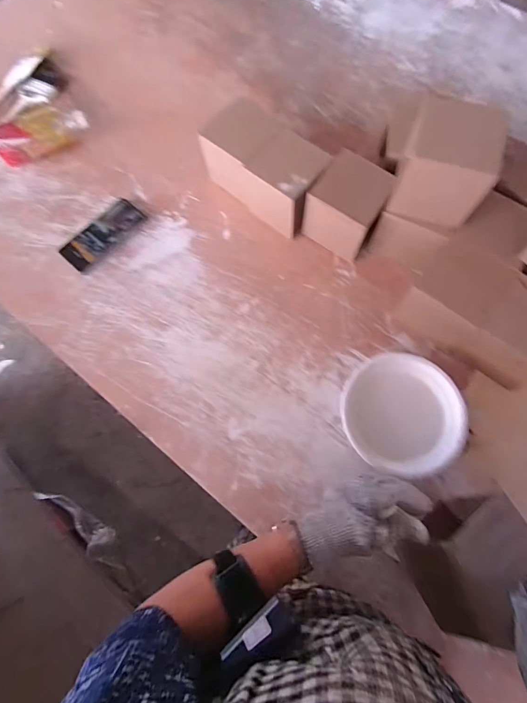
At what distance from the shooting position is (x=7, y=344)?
1445 millimetres

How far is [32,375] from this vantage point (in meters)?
1.37

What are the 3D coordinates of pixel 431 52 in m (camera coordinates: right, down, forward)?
(0.392, -0.698, 0.782)

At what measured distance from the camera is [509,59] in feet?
2.52

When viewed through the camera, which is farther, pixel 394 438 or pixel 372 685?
pixel 394 438

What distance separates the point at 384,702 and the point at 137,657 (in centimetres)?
17.3

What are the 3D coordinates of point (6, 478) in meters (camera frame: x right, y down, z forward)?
(-0.777, 0.382, 1.134)

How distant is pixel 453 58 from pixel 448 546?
3.280 feet

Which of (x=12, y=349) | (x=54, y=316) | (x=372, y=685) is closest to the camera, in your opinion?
(x=372, y=685)

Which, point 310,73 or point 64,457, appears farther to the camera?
point 64,457

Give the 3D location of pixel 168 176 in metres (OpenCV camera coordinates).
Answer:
(-0.192, -0.360, 0.725)

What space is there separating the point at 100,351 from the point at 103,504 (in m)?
0.88

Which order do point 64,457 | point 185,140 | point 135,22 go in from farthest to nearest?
point 64,457, point 135,22, point 185,140

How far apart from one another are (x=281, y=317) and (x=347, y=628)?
16.81 inches

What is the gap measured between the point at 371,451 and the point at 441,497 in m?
0.12

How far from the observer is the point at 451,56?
0.78 m

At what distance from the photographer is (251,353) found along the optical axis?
0.60m

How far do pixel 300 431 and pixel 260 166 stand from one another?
0.44 meters

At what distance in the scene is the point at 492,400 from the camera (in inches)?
22.51

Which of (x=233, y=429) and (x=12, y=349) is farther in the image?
(x=12, y=349)

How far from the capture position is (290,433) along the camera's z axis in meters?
0.56

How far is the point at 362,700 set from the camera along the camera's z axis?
217 millimetres

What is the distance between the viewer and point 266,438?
560mm
